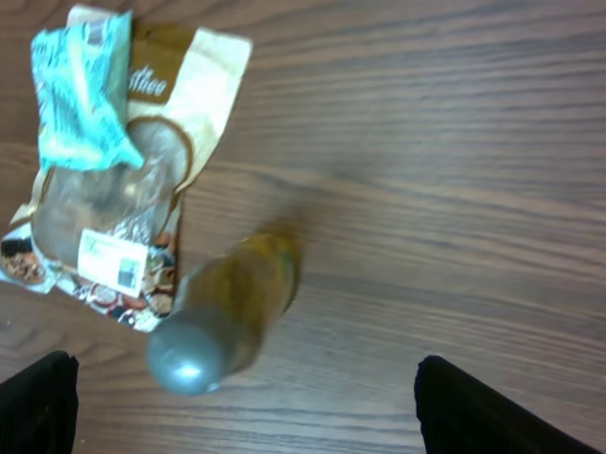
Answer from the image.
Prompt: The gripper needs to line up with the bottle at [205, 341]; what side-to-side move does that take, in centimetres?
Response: 1.8 to the left

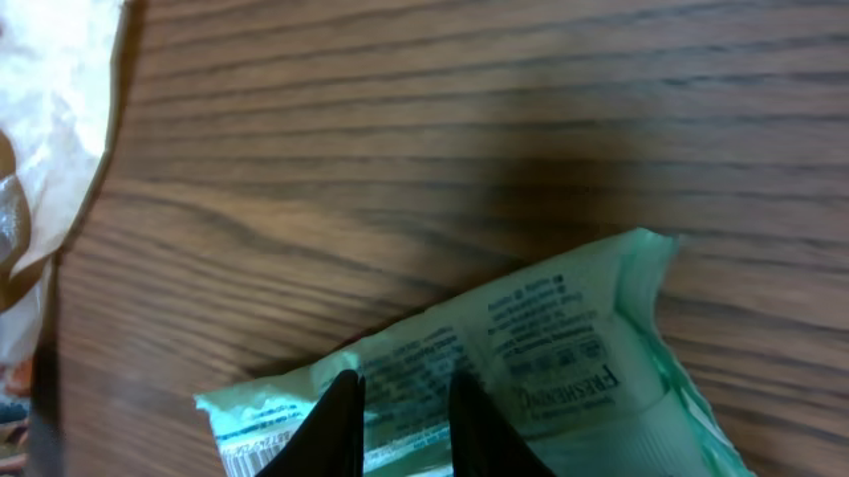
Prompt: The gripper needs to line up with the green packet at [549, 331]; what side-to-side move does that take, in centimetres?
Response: 3.0 to the right

